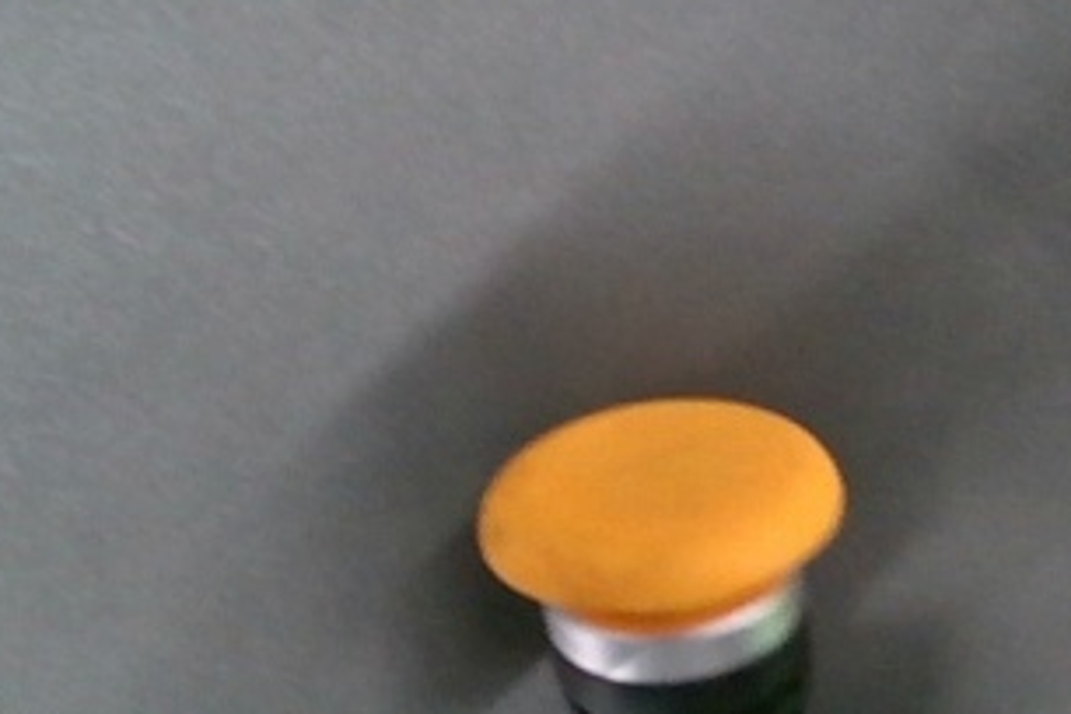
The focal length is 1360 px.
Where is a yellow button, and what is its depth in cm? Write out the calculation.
Pixel: (649, 516)
Opposite edges: (481, 514), (841, 514)
Size in the image = 841 − 481 = 360 px
Physical size ≈ 3.7 cm
Depth = focal length × physical size ÷ size in the image = 1360 × 3.7 ÷ 360 = 14.0 cm
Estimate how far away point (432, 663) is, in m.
0.17
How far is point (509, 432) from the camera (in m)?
0.16
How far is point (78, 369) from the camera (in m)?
0.15
